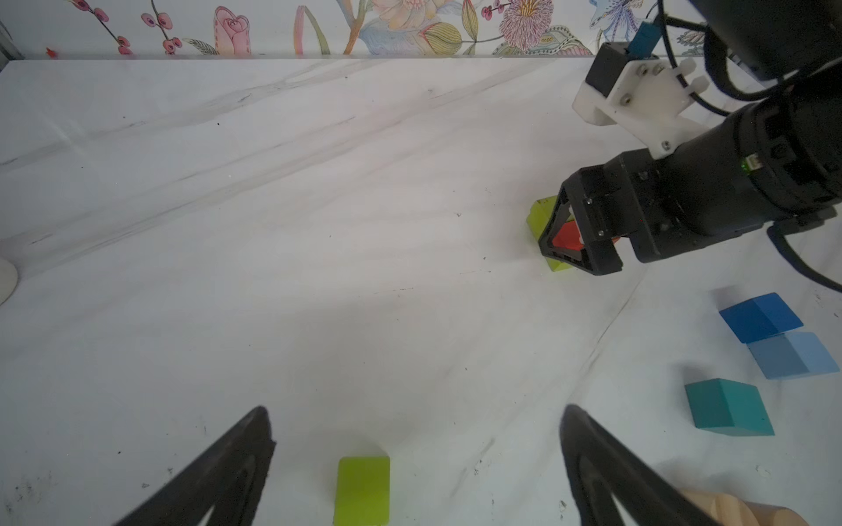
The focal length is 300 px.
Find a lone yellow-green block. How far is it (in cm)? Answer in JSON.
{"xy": [363, 489], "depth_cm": 16.6}
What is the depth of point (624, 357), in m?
0.250
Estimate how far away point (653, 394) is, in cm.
23.8
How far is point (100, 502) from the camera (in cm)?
17.5
